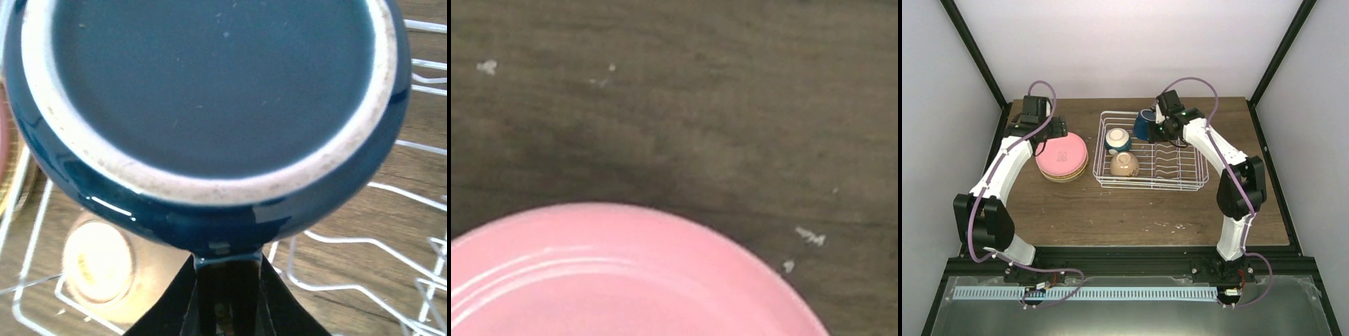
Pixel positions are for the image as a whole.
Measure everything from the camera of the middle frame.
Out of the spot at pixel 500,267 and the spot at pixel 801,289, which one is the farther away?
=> spot at pixel 801,289
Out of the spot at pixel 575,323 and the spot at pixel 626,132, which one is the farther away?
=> spot at pixel 626,132
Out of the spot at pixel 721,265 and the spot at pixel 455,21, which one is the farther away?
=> spot at pixel 455,21
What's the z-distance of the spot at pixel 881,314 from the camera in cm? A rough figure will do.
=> 33
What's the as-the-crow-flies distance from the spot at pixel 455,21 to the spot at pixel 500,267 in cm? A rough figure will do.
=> 16
